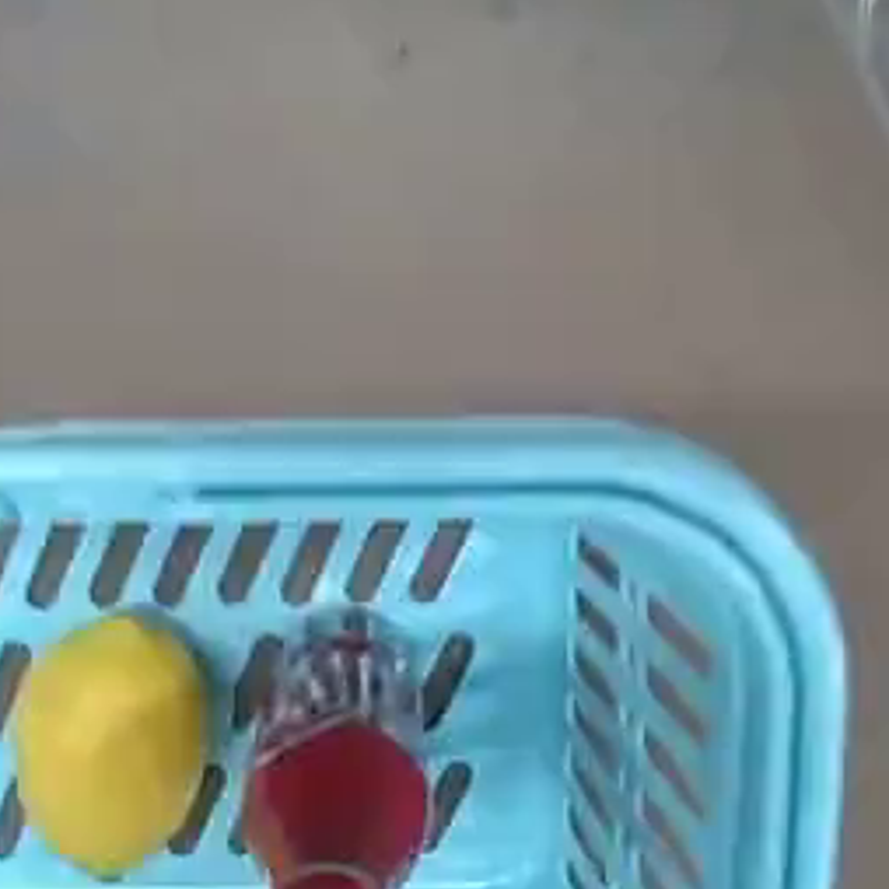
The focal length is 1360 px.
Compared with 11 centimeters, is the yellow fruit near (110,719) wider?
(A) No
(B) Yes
A

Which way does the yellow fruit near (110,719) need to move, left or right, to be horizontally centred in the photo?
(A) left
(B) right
B

